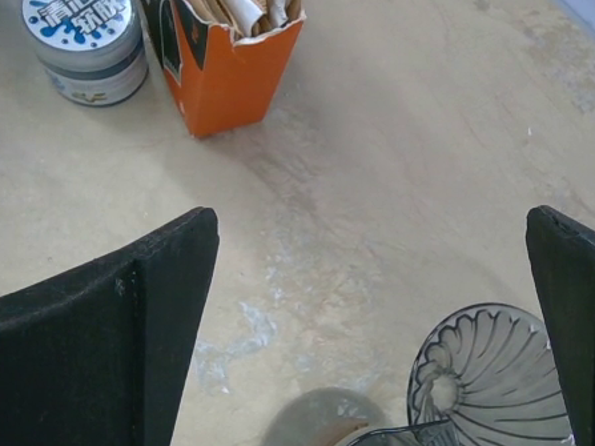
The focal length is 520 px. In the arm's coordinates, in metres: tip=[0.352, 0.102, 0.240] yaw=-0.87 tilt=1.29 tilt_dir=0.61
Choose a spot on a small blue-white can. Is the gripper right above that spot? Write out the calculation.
Small blue-white can: at (80, 15)
Spot straight below the gripper: (273, 306)
Gap right in the image ≈ -0.134 m
Gap up in the image ≈ 0.155 m
Image right, in the arm's axes = (cos(yaw), sin(yaw)) = (cos(-0.87), sin(-0.87)) = (0.645, -0.764)
Image up, in the arm's axes = (-sin(yaw), cos(yaw)) = (0.764, 0.645)
Move = gap right * image right + gap up * image up = -0.134 * (0.645, -0.764) + 0.155 * (0.764, 0.645) = (0.032, 0.202) m
Goal = tip + move = (0.352, 0.102) + (0.032, 0.202) = (0.384, 0.304) m
Distance to move = sqrt(0.032^2 + 0.202^2) = 0.205 m
Lined up (within 0.02 m)? 0.205 >= 0.02, so no
